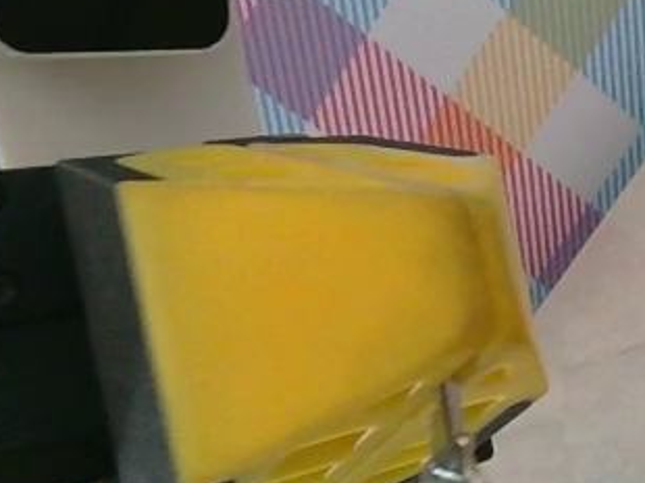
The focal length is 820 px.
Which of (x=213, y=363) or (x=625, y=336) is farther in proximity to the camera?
(x=625, y=336)

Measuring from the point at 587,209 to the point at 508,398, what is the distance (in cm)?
70.1

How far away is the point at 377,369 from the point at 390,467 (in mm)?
36

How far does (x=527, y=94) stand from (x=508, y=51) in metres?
0.042

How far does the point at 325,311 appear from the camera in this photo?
0.259 feet

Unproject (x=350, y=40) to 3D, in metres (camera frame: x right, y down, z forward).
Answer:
(0.025, -0.166, 0.696)

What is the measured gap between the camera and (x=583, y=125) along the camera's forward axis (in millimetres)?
741

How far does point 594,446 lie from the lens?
1.773ft

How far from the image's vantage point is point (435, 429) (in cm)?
9.3

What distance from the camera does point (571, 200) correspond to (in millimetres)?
754

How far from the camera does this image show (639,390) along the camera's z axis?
0.531m

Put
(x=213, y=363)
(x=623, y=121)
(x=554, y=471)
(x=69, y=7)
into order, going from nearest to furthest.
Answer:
1. (x=213, y=363)
2. (x=69, y=7)
3. (x=554, y=471)
4. (x=623, y=121)

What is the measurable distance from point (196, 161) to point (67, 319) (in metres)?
0.042

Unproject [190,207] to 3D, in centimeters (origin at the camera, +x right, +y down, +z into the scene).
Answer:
(-1.3, -0.3, 8.5)

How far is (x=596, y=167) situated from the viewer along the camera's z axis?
2.465 ft

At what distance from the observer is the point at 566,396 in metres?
0.599

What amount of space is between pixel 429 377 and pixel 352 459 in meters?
0.023

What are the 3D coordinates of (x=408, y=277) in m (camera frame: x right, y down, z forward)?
(0.008, 0.003, 0.077)

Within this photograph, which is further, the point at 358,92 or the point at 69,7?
the point at 358,92

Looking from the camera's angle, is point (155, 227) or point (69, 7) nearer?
point (155, 227)

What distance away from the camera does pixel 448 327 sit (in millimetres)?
76

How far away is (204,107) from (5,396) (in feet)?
0.215

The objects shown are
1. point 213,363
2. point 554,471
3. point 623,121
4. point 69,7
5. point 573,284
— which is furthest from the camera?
point 623,121
